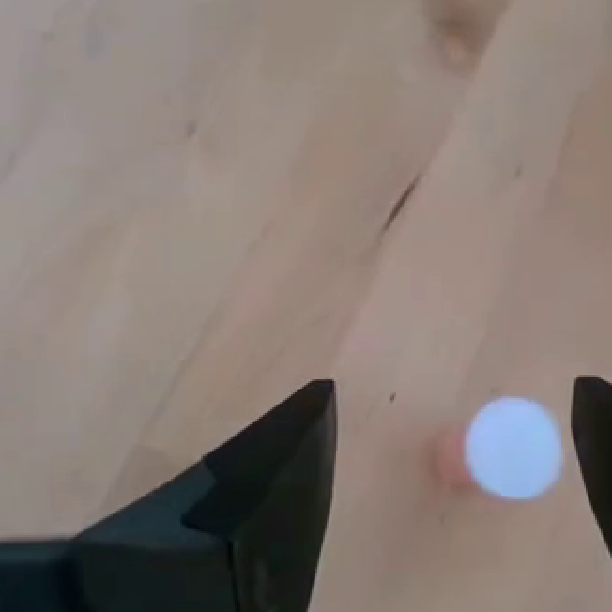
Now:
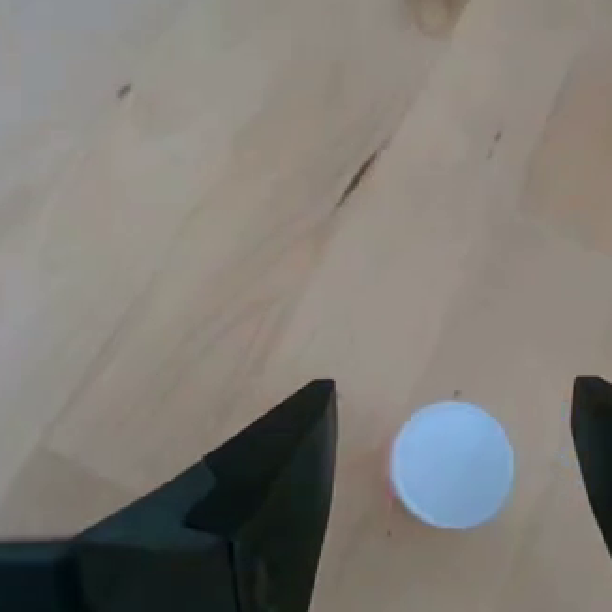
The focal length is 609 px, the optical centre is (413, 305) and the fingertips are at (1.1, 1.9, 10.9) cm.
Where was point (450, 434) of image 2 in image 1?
[510, 426]
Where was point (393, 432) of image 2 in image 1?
[459, 423]
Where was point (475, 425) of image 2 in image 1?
[531, 417]
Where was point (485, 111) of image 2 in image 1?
[508, 142]
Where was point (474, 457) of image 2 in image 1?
[532, 443]
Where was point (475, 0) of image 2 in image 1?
[497, 39]
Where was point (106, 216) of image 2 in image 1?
[180, 243]
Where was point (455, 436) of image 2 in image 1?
[514, 427]
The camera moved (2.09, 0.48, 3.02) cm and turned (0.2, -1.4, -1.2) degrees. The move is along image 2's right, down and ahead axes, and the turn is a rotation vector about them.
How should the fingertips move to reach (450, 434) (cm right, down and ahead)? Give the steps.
Same point in image 1: (510, 426)
Lens distortion: small
Corrected for the turn = (510, 426) rotated by (-0.2, 1.4, 1.2) degrees = (523, 431)
Shift in x = 523 - 450 = 73 px
Pixels from centre = 523 - 413 = 110 px
Depth = (focal length * move right - pixels from centre * move ahead) / shift = (609 * 2.09 - 110 * 3.02) / 73 = (1272.81 - 332.2) / 73 = 940.61 / 73 = 12.9 cm
Right of the camera = (x - centre x) * depth / focal length = (450 - 413) * 12.9 / 609 = 0.8 cm
Down from the camera = (y - centre y) * depth / focal length = (434 - 305) * 12.9 / 609 = 2.7 cm
Offset = (right, down, depth) - fingertips = (0.8, 2.7, 12.9) - (1.1, 1.9, 10.9) = (-0.3, 0.8, 2.0) cm
Would the fingertips close on that exact spot? maybe
